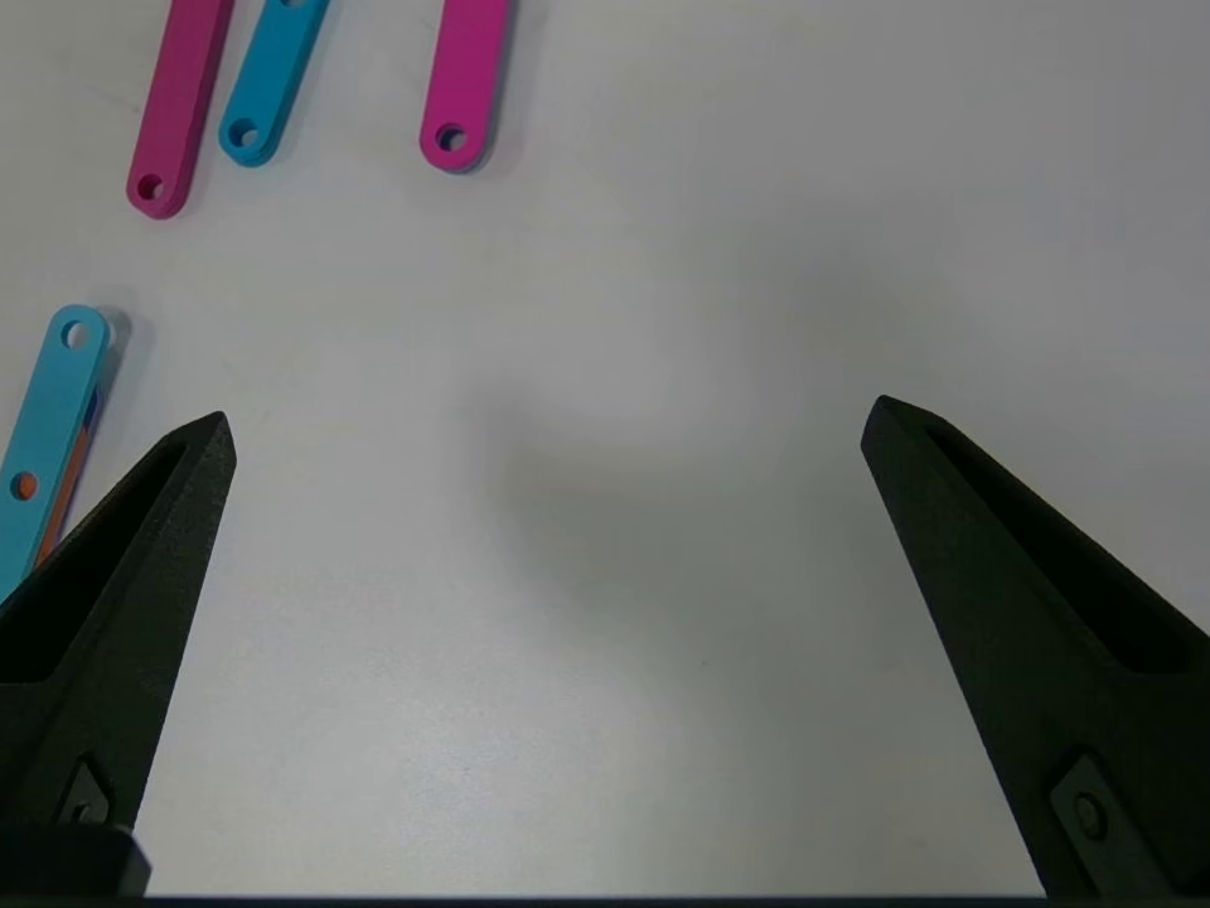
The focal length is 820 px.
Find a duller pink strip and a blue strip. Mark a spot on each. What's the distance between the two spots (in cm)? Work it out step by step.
Duller pink strip: pixel (472, 39), depth ≈ 25.1 cm
Blue strip: pixel (264, 90), depth ≈ 26.4 cm
Gap in the image plane ≈ 6.8 cm
Depth gap = 26.4 - 25.1 = 1.3 cm
Total distance = √(gap in the image plane² + depth gap²) = √(6.8² + 1.3²) = 6.9 cm
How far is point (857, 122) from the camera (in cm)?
24.4
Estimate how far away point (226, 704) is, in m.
0.246
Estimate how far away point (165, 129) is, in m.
0.266
